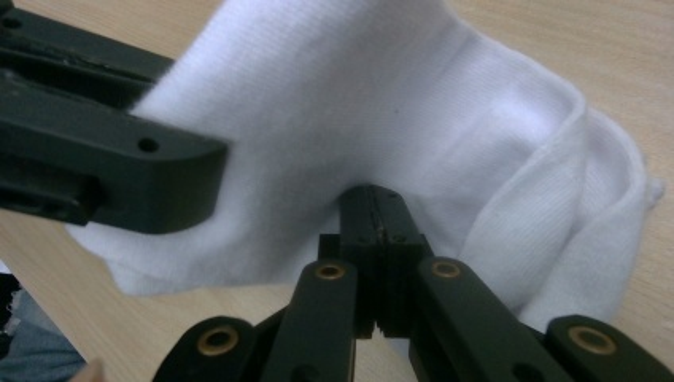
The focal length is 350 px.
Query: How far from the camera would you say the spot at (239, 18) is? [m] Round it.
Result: 0.07 m or so.
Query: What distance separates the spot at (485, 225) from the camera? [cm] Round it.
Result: Somewhere near 9 cm.
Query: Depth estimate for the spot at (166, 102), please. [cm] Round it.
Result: The depth is 7 cm.
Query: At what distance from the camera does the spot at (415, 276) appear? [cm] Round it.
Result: 7 cm.
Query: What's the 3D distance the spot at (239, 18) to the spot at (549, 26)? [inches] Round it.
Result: The distance is about 4 in.
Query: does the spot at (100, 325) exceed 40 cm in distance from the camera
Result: No
